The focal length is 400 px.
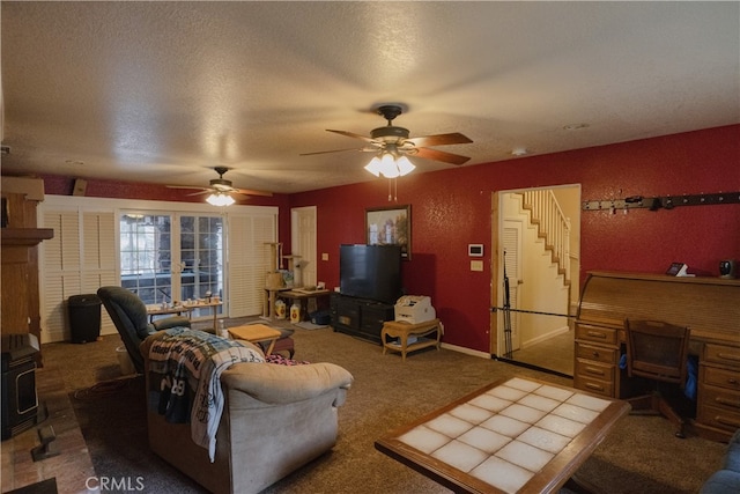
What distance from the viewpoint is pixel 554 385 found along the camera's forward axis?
8.50 ft

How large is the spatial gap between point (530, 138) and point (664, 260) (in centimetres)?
162

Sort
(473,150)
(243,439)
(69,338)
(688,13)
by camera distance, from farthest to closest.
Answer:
(69,338)
(473,150)
(243,439)
(688,13)

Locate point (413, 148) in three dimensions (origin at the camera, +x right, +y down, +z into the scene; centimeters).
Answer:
(31, -71, 286)

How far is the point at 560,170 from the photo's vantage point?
422cm

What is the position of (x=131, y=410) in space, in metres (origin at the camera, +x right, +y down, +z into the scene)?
(-2.05, 1.40, 3.41)

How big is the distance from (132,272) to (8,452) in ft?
15.6

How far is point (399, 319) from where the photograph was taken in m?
5.08

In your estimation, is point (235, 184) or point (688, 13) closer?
point (688, 13)

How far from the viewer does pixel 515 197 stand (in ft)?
17.0

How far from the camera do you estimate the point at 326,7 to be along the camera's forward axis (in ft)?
5.01

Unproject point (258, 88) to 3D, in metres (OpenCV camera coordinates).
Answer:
(-0.67, -0.94, 2.37)

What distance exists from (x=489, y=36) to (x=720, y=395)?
9.81ft

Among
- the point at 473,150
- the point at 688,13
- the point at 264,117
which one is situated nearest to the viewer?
the point at 688,13

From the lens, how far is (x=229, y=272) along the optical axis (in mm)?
7293

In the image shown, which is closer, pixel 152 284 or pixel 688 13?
pixel 688 13

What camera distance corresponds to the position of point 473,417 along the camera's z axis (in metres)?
2.15

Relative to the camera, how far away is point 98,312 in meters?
5.62

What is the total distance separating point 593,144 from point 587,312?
163 centimetres

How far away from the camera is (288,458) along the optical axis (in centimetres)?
242

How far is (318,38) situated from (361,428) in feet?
8.82

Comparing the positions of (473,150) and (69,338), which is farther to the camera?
(69,338)

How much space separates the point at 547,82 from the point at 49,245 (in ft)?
21.4
